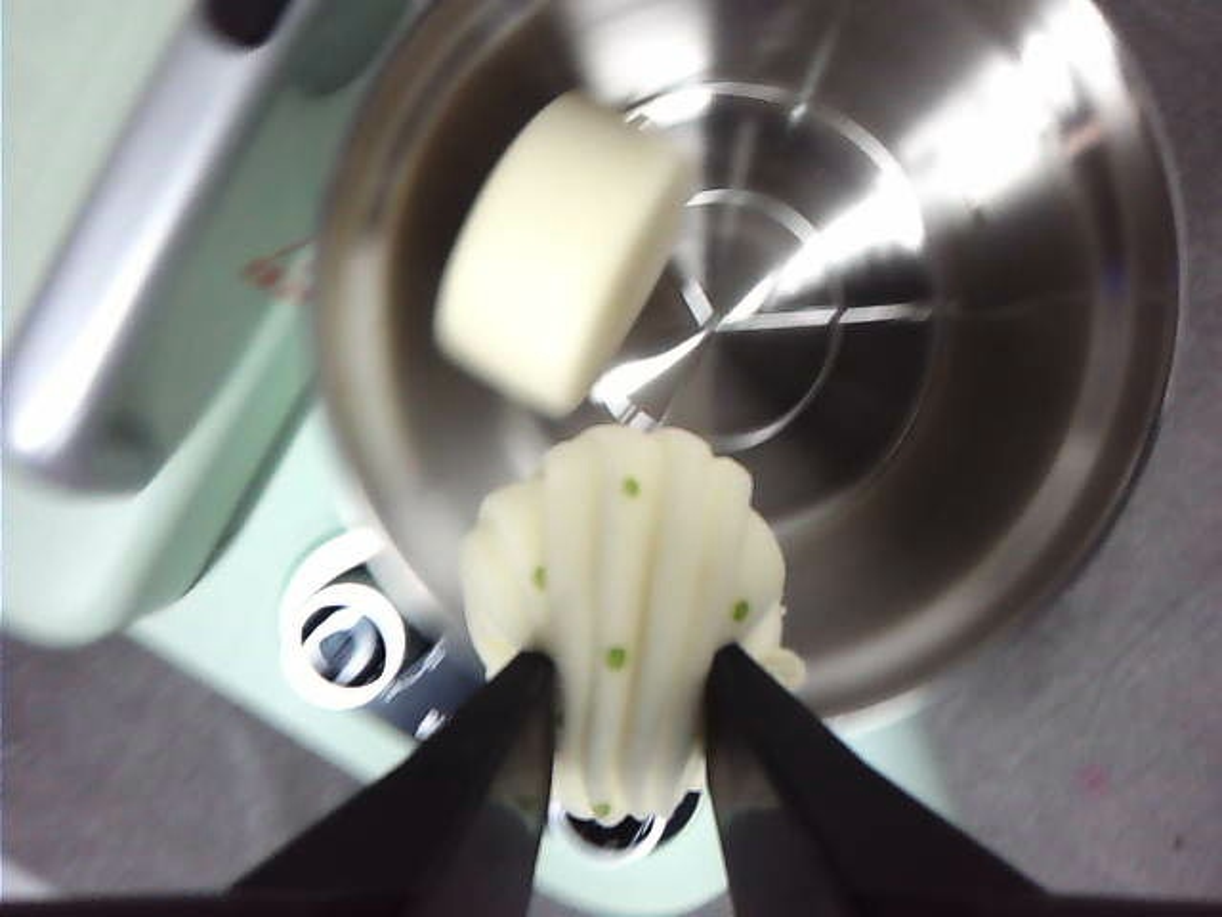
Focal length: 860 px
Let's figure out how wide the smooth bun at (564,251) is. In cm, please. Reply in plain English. I'd say 4.2 centimeters.
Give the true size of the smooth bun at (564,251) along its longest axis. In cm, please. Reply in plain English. Probably 6.0 centimeters.
